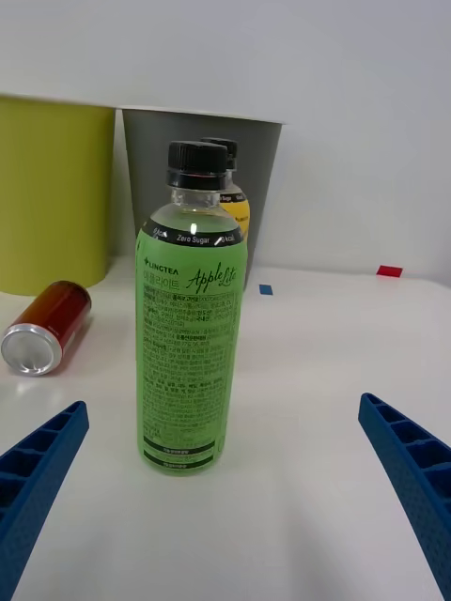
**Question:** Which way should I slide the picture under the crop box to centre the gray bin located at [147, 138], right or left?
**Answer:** right

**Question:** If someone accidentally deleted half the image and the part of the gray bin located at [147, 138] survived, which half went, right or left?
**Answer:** right

